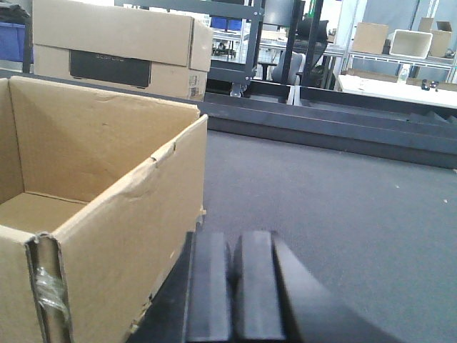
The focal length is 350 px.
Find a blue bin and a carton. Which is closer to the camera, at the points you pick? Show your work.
Blue bin: pixel (7, 31), depth ≈ 162.5 cm
Carton: pixel (156, 53), depth ≈ 102.9 cm
Compare the depths: 102.9 < 162.5
Closer: carton
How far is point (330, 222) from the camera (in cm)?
62.8
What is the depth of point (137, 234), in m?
0.320
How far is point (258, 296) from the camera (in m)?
0.079
